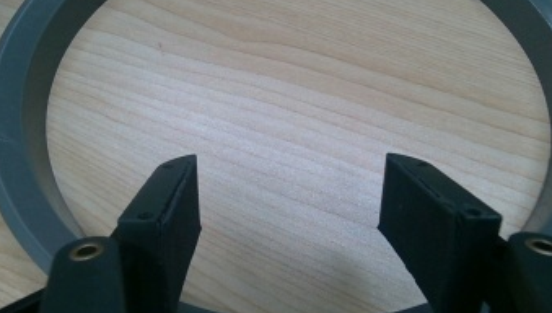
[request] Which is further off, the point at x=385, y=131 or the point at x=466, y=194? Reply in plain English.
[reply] The point at x=385, y=131 is farther.
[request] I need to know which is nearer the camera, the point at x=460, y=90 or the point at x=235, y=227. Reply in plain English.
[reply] It's the point at x=235, y=227.
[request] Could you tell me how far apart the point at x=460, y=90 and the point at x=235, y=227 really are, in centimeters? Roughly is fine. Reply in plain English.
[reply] Estimated: 12 centimetres.
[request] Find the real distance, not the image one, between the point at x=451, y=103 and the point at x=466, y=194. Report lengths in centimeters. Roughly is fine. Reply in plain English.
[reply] About 9 centimetres apart.
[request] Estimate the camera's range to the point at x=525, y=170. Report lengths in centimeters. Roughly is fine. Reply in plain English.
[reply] About 14 centimetres.
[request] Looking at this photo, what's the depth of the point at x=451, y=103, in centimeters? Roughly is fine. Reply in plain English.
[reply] Close to 16 centimetres.
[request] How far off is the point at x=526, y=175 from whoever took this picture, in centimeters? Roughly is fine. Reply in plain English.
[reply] That's 14 centimetres.
